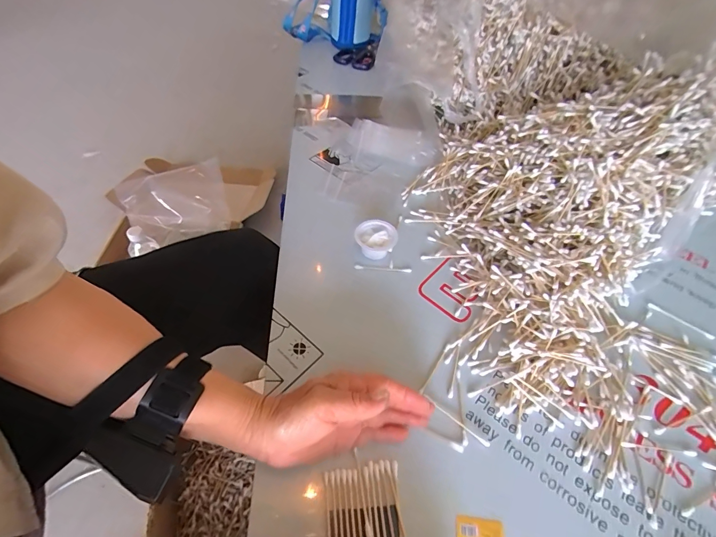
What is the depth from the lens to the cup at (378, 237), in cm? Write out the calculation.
Edge pixels: (354, 237), (398, 237)
Real size parallel to the image plane ≈ 5.8 cm
Size in pixels = 398 - 354 = 44 px
Focal length ≈ 360 px
Depth = focal length × real size / size in pixels = 360 × 5.8 / 44 = 47.5 cm
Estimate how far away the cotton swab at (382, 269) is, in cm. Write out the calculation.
Edge pixels: (353, 267), (412, 270)
Real size parallel to the image plane ≈ 7.5 cm
Size in pixels = √((412 - 353)² + (270 - 267)²) = 59 px
Depth = focal length × real size / size in pixels = 360 × 7.5 / 59 = 45.8 cm
